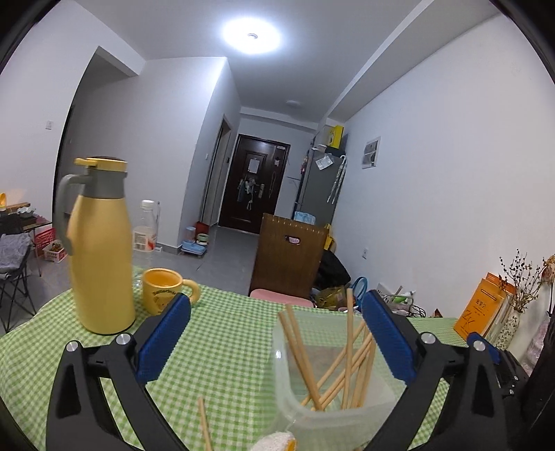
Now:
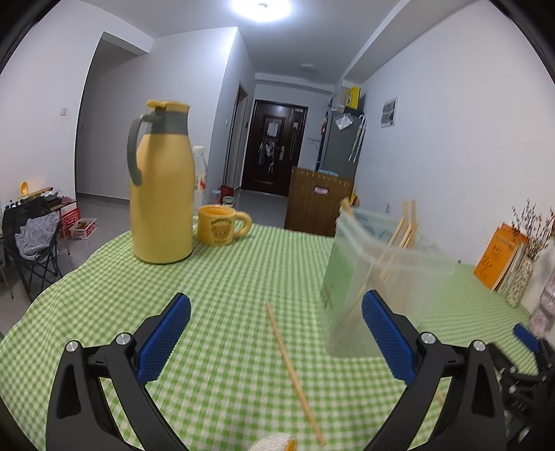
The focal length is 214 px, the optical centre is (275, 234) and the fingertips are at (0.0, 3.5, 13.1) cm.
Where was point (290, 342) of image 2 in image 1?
[219, 444]
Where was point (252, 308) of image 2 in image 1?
[184, 402]
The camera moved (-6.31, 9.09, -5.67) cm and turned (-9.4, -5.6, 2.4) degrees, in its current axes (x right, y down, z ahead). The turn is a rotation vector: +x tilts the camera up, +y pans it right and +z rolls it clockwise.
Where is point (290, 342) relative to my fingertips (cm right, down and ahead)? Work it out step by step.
Match in image 1: (219, 444)
Lens distortion: too large to triangulate
Estimated depth ≈ 26.9 cm
Right of the camera ≈ 2.1 cm
Down from the camera ≈ 15.0 cm
Offset = (right, down, depth) - fingertips = (2.1, 15.0, 26.9) - (0.0, 3.5, 13.1) = (2.1, 11.5, 13.8) cm
If I closed now, would that point be between the fingertips? no
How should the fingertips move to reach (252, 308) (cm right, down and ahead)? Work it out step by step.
Match in image 1: (184, 402)
Lens distortion: too large to triangulate
Estimated depth ≈ 32.3 cm
Right of the camera ≈ -3.6 cm
Down from the camera ≈ 11.8 cm
Offset = (right, down, depth) - fingertips = (-3.6, 11.8, 32.3) - (0.0, 3.5, 13.1) = (-3.6, 8.3, 19.2) cm
If I closed now, would that point be between the fingertips? no
